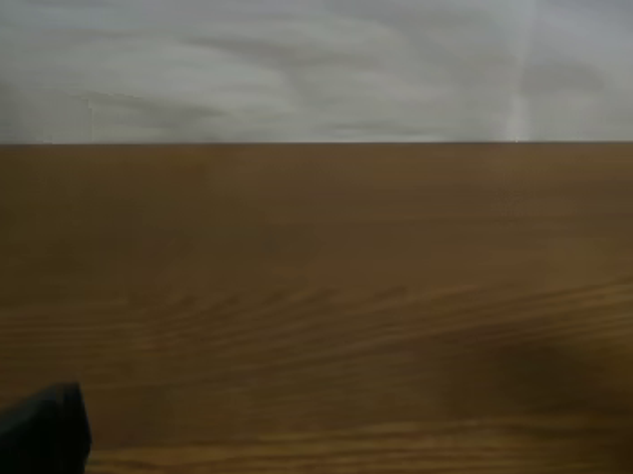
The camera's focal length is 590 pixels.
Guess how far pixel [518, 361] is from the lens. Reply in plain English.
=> The distance from the camera to pixel [518, 361] is 0.356m.
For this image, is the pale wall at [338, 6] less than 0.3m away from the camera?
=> no
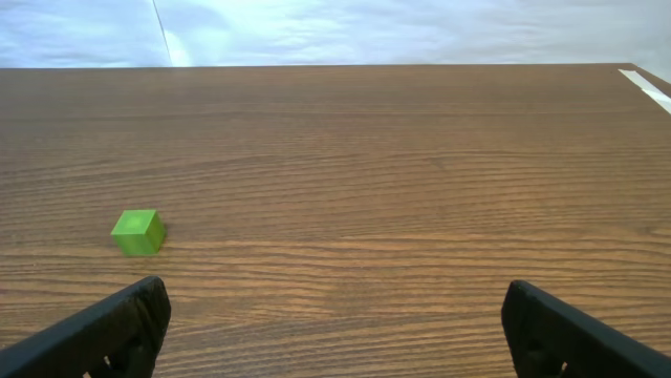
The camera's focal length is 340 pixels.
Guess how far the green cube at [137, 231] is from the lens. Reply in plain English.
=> The distance from the camera to the green cube at [137, 231] is 0.267m.
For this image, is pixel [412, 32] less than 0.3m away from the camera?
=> no
